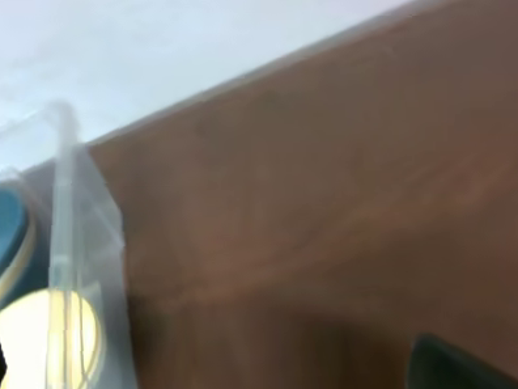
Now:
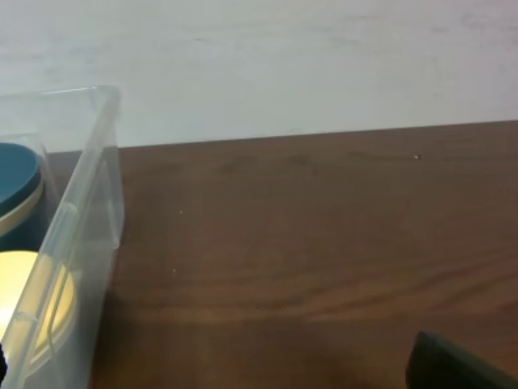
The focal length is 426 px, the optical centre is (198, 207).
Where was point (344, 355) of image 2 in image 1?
[352, 289]
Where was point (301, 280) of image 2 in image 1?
[297, 227]
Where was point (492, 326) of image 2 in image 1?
[481, 219]
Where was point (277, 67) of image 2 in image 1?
[216, 9]
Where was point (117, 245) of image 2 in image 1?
[121, 245]
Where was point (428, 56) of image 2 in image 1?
out of view
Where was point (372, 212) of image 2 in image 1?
[348, 133]
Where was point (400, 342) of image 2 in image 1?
[400, 261]
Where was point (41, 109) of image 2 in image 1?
[4, 144]
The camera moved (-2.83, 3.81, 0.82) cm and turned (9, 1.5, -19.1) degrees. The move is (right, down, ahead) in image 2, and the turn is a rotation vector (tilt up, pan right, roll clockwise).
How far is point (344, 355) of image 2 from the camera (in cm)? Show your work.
In image 1: (352, 289)
Lens distortion: small
Corrected for the turn = (352, 289) rotated by (-9, -1.5, 19.1) degrees = (299, 406)
Disparity in y = 406 − 355 = 51 px
Pixels from centre = 406 − 207 = 199 px
Depth = (focal length × move down − pixels from centre × move ahead) / disparity = (426 × 3.81 − 199 × 0.82) / 51 = (1623.06 − 163.18) / 51 = 1459.88 / 51 = 28.6 cm
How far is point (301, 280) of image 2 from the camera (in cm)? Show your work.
In image 1: (297, 227)
Lens distortion: small
Corrected for the turn = (297, 227) rotated by (-9, -1.5, 19.1) degrees = (264, 324)
Disparity in y = 324 − 280 = 44 px
Pixels from centre = 324 − 207 = 117 px
Depth = (focal length × move down − pixels from centre × move ahead) / disparity = (426 × 3.81 − 117 × 0.82) / 44 = (1623.06 − 95.94) / 44 = 1527.12 / 44 = 34.7 cm
